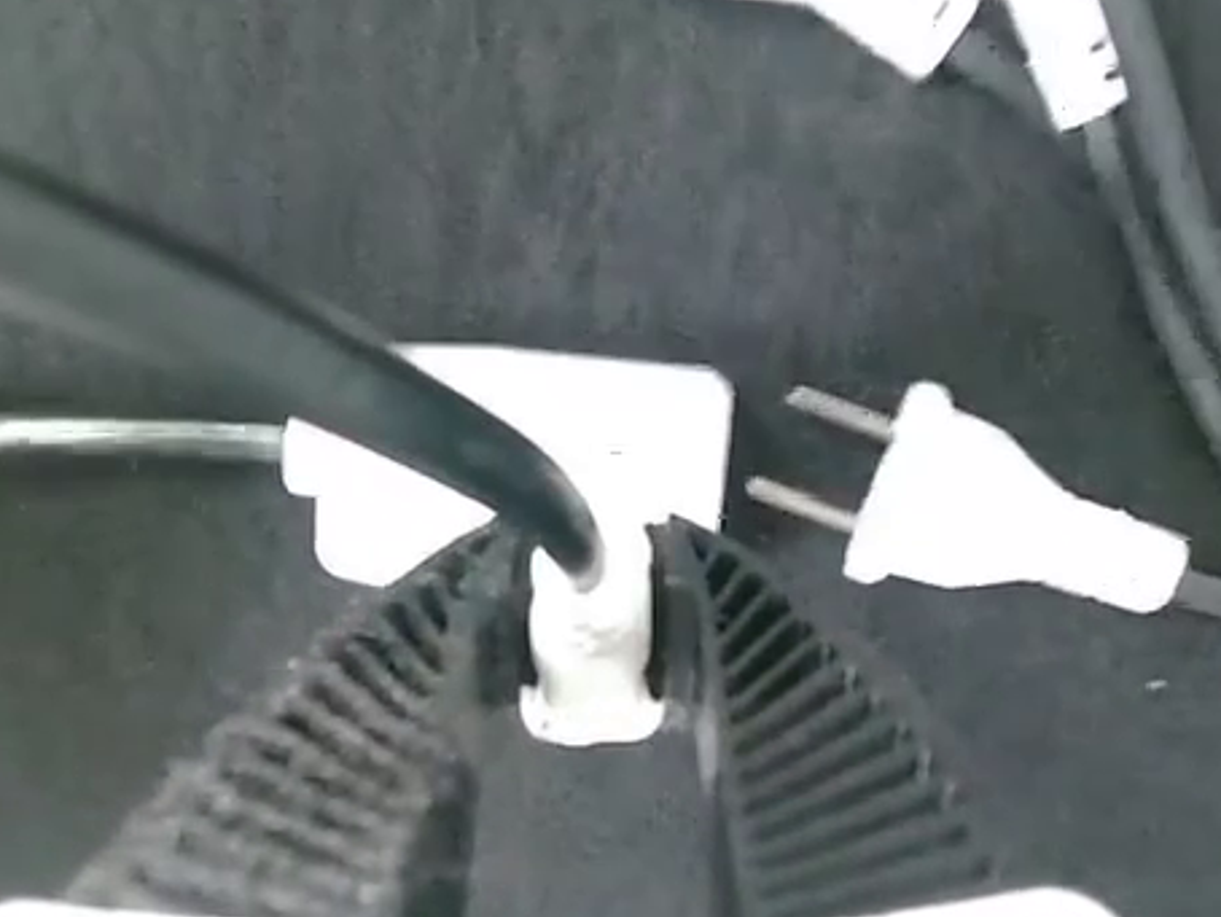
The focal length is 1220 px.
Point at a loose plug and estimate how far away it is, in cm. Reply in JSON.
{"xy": [972, 506], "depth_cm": 15.1}
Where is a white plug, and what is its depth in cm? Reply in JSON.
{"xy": [590, 668], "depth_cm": 11.9}
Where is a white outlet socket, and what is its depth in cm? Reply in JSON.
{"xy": [644, 426], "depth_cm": 14.7}
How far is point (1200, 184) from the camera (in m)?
0.141
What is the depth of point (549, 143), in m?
0.153
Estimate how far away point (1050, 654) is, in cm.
15.7
